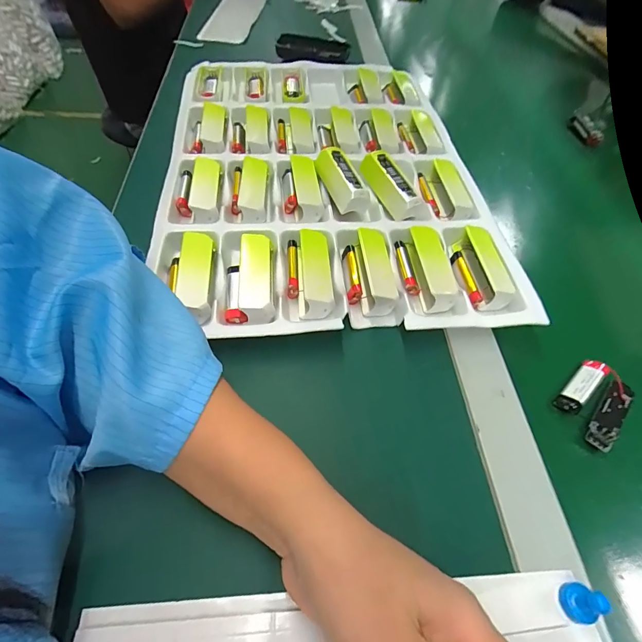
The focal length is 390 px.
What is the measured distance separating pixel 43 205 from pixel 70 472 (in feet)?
0.490

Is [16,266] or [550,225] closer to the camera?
[16,266]

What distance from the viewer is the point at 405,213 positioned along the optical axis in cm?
37.3

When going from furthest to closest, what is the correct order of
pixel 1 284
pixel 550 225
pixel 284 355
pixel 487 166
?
pixel 487 166 > pixel 550 225 > pixel 284 355 > pixel 1 284

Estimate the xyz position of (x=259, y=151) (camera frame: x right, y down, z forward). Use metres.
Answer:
(-0.067, -0.185, 0.422)

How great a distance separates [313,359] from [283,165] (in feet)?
0.749

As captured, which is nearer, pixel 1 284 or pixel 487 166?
pixel 1 284

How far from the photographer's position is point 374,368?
302 millimetres

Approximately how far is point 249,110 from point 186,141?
9.6 centimetres

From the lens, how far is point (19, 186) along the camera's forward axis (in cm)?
20.1

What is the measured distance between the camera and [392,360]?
30.4 centimetres

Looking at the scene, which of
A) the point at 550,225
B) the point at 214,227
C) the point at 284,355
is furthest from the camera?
the point at 550,225

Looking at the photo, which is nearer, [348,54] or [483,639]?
[483,639]

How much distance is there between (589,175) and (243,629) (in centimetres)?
90.3

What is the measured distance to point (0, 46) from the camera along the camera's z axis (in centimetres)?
186.5

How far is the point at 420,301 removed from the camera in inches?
13.27

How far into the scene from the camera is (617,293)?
2.324 ft

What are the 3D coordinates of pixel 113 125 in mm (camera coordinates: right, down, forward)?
(-565, -531, 1053)

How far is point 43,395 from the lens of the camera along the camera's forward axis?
0.186 metres

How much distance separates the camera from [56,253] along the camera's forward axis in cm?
21.6

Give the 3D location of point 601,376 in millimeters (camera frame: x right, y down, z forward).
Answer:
(216, 43, 299)

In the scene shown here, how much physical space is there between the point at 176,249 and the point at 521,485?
12.38 inches

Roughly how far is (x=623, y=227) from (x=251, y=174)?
0.711 meters
